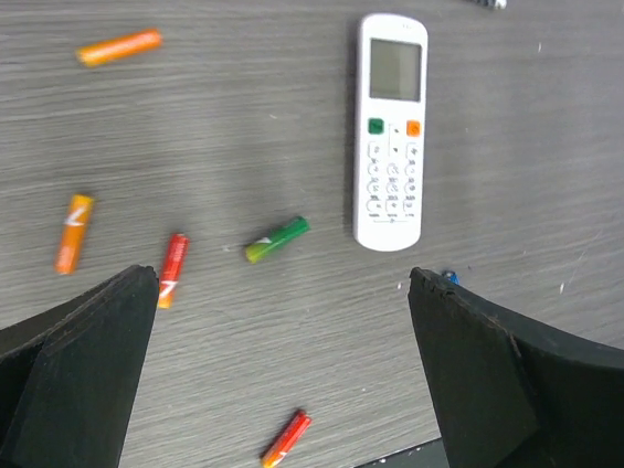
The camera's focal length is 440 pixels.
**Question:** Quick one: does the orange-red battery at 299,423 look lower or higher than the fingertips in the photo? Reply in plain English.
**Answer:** The orange-red battery at 299,423 is lower in the photo.

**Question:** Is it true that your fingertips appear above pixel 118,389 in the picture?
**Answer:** Yes.

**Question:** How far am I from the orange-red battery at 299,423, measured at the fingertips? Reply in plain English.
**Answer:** Around 174 mm to the orange-red battery at 299,423.

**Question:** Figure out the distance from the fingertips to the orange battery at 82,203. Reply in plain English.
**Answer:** It measures 136 mm.

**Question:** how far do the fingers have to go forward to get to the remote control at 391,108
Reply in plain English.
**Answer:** Around 145 mm forward.

